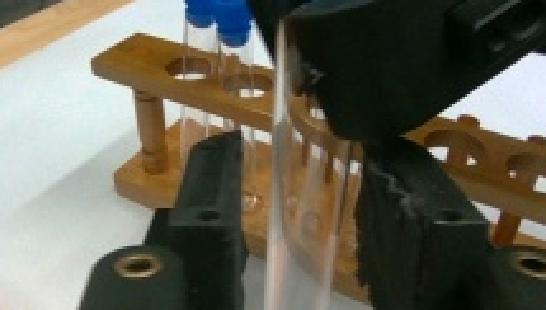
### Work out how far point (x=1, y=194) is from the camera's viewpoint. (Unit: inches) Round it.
12

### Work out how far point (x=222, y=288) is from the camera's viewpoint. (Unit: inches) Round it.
3

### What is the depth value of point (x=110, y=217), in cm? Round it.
29

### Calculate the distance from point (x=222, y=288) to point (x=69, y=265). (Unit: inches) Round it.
8

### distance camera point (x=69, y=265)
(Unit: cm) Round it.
27

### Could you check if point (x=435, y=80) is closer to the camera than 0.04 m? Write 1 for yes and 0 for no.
0

